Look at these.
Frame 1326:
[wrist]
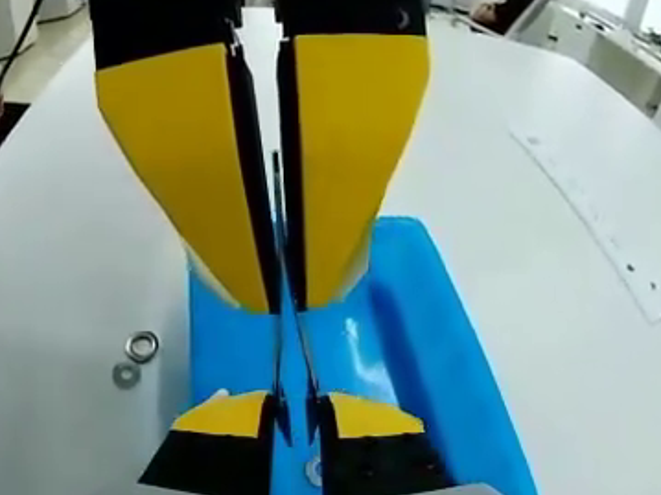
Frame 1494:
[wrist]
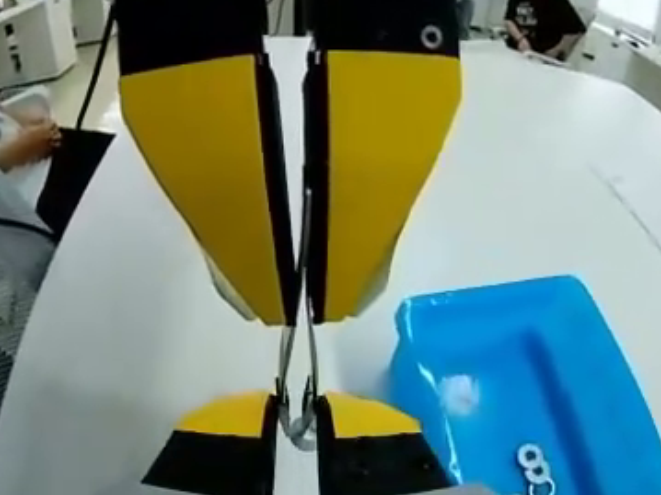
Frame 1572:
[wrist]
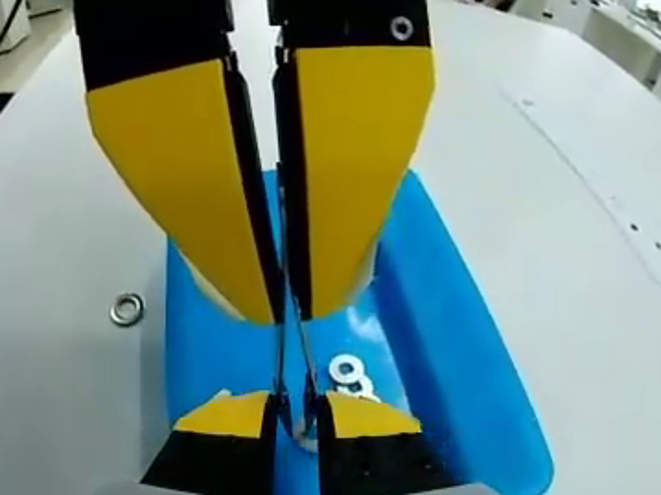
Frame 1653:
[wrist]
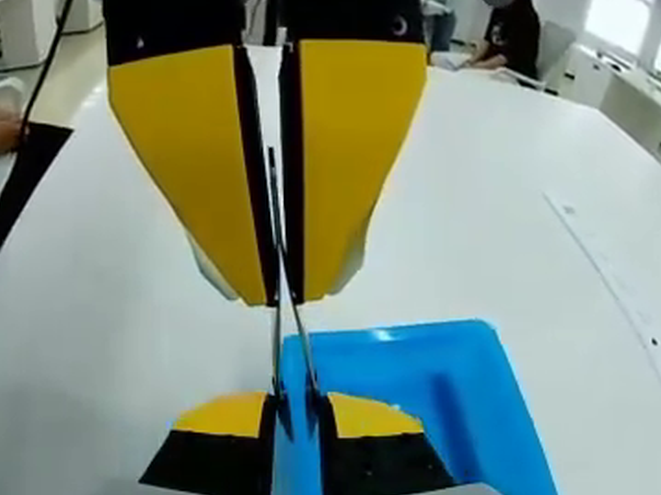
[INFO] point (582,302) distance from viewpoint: 12 inches
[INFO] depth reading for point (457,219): 14 inches
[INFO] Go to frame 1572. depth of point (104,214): 9 inches
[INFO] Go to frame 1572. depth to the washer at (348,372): 7 inches
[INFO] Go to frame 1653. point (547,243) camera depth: 14 inches
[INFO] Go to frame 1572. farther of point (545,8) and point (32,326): point (545,8)
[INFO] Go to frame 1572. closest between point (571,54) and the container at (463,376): the container at (463,376)
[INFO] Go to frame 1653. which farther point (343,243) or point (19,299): point (19,299)
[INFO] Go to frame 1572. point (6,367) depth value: 6 inches
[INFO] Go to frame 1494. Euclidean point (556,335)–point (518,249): 4 inches
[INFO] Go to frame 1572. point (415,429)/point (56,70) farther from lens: point (56,70)
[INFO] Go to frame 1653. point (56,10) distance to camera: 103 inches
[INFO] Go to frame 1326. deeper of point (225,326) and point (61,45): point (61,45)
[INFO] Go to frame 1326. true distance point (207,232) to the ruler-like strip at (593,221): 16 inches
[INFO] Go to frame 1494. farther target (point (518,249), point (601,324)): point (518,249)
